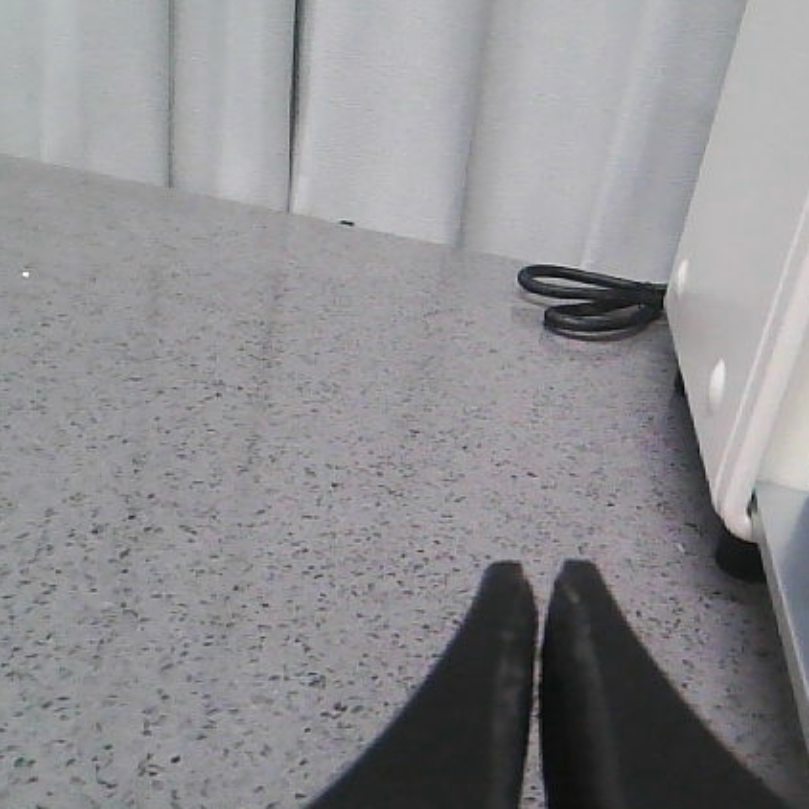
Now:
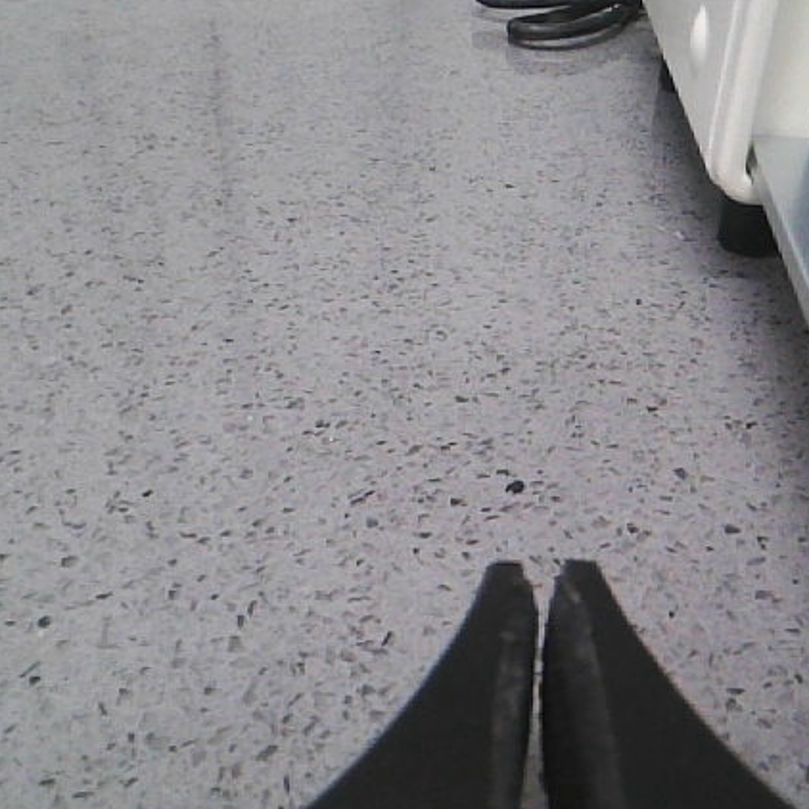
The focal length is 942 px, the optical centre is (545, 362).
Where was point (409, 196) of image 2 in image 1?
[441, 473]
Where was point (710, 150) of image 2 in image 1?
[717, 487]
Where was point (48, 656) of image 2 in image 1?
out of view
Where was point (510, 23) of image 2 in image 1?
[548, 311]
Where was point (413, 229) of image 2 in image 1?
[441, 508]
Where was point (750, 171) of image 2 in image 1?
[750, 513]
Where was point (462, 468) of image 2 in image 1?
hidden
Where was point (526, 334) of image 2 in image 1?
hidden
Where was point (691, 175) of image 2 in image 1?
[695, 485]
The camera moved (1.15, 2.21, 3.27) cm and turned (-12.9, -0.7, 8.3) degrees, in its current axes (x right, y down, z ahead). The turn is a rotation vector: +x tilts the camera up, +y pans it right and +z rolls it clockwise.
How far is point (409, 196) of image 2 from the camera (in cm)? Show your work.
In image 1: (441, 473)
Lens distortion: small
Without the rotation = (441, 473) rotated by (12.9, 0.7, -8.3) degrees = (455, 274)
Shift in y = 274 - 196 = 78 px
Pixels from centre = 274 - 362 = -88 px
Depth = (focal length · move down - pixels from centre · move ahead) / shift = (942 · 2.21 - (-88) · 3.27) / 78 = (2081.82 - (-287.76)) / 78 = 2369.58 / 78 = 30.4 cm
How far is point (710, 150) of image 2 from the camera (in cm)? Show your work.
In image 1: (717, 487)
Lens distortion: small
Without the rotation = (717, 487) rotated by (12.9, 0.7, -8.3) degrees = (730, 248)
Shift in y = 248 - 150 = 98 px
Pixels from centre = 248 - 362 = -114 px
Depth = (focal length · move down - pixels from centre · move ahead) / shift = (942 · 2.21 - (-114) · 3.27) / 98 = (2081.82 - (-372.78)) / 98 = 2454.6 / 98 = 25.0 cm
